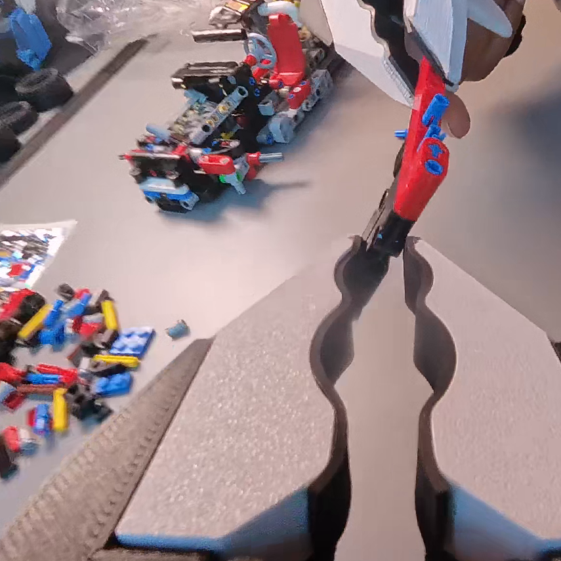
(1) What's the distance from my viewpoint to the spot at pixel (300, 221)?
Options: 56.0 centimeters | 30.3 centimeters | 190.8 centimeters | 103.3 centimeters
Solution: 30.3 centimeters
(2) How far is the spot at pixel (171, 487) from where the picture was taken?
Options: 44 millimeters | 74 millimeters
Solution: 74 millimeters
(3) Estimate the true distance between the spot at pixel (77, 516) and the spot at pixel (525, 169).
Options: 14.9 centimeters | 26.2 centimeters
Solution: 26.2 centimeters
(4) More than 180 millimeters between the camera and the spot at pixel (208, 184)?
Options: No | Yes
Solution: Yes
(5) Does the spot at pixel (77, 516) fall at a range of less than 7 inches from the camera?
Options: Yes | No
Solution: Yes
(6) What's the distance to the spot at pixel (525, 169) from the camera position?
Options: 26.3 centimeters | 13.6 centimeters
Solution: 26.3 centimeters
